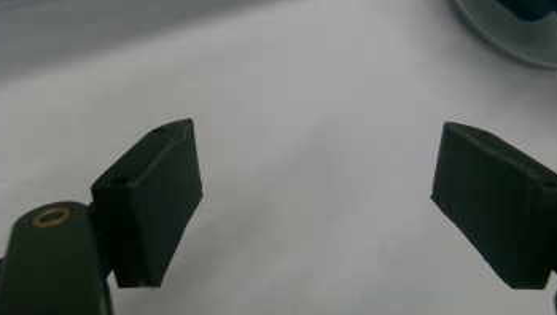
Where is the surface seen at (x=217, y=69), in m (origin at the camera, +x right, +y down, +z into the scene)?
(-0.031, -0.045, 0.178)

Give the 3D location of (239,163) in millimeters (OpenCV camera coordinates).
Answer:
(-17, 2, 158)

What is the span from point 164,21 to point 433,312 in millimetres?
191

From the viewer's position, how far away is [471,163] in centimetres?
9.0

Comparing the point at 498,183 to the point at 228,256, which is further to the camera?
the point at 228,256

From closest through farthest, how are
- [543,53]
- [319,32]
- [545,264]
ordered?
1. [545,264]
2. [319,32]
3. [543,53]

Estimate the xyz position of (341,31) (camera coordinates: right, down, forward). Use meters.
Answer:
(0.039, -0.078, 0.210)

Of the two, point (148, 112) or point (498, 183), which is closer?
point (498, 183)

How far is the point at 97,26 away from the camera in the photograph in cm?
17.3

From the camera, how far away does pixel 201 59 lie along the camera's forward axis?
0.178 meters

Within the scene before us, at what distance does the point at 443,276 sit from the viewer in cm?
15.4

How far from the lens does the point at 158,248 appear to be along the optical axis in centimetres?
8.1

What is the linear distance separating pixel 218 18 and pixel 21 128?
0.356 ft

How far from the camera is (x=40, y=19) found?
0.168 meters

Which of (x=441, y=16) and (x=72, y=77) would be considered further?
(x=441, y=16)

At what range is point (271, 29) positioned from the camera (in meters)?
0.198

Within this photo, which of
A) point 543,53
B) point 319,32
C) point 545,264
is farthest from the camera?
point 543,53

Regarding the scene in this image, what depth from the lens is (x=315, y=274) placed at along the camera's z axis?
14.3cm

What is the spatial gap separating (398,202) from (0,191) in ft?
0.541

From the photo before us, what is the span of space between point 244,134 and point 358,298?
0.288 feet

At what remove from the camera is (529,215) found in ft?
0.240

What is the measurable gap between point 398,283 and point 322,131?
79 millimetres
